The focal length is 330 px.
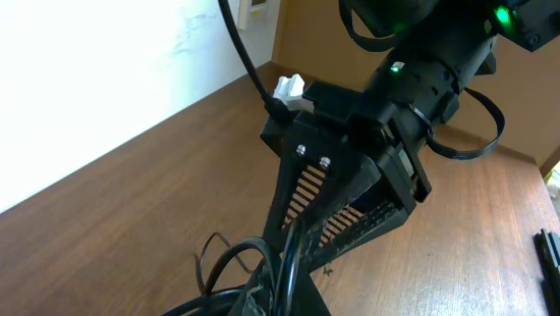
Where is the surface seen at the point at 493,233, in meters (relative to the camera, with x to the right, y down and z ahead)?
(0.385, 0.137, 0.582)

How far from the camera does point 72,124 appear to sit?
0.490m

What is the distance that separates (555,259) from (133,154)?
0.732 meters

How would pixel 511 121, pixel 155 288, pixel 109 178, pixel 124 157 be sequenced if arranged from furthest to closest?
1. pixel 511 121
2. pixel 124 157
3. pixel 109 178
4. pixel 155 288

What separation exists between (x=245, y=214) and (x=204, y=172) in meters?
0.116

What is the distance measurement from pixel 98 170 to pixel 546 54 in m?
0.955

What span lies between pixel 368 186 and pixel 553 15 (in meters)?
0.138

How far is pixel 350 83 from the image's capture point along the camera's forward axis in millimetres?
974

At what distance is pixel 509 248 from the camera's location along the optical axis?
561 mm

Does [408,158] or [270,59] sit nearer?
[408,158]

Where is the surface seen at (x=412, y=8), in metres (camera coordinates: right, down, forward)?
(0.076, -0.086, 0.186)

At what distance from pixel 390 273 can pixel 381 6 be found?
0.393 meters

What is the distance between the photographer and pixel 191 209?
0.501 m

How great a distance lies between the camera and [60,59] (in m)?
0.436

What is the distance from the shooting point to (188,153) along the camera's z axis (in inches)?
23.85

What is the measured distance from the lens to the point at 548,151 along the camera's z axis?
829 mm

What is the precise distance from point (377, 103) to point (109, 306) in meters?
0.363

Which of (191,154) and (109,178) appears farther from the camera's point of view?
(191,154)

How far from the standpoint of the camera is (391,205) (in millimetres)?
213

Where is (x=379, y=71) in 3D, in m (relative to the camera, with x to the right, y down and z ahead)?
(0.065, -0.056, 0.213)

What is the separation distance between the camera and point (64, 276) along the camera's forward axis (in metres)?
0.385

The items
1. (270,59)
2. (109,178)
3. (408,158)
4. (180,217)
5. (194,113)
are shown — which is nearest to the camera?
(408,158)

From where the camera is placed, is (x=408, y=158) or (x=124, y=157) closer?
(x=408, y=158)
